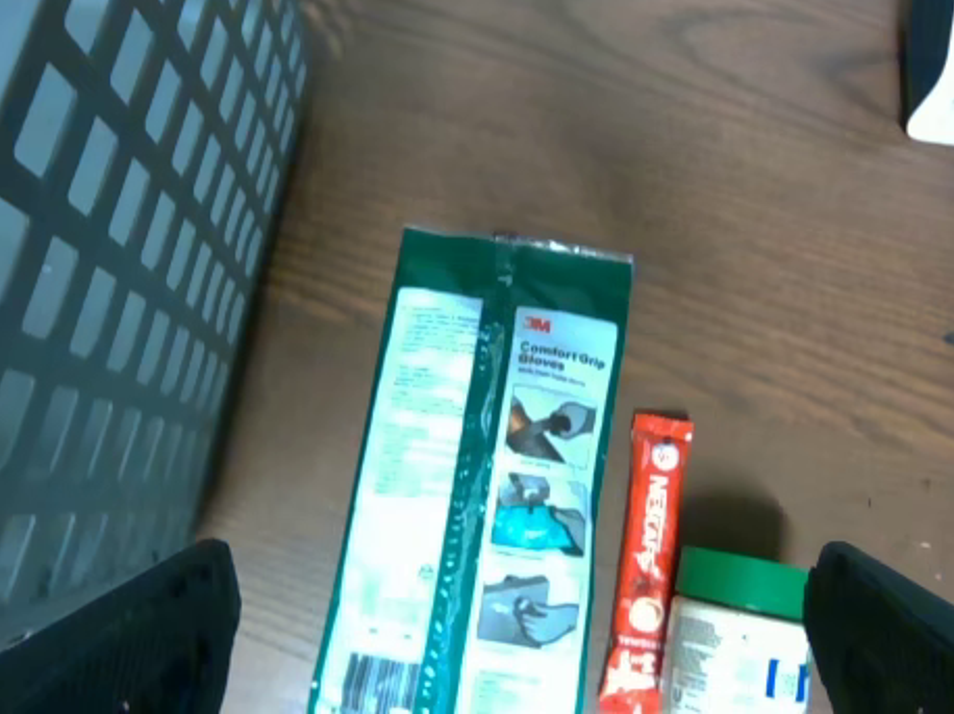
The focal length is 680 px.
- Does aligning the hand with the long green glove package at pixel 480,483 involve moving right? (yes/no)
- no
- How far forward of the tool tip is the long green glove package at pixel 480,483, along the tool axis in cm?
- 21.9 cm
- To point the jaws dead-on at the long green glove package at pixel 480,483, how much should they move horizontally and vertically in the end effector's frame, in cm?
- left: 1.9 cm; down: 15.6 cm
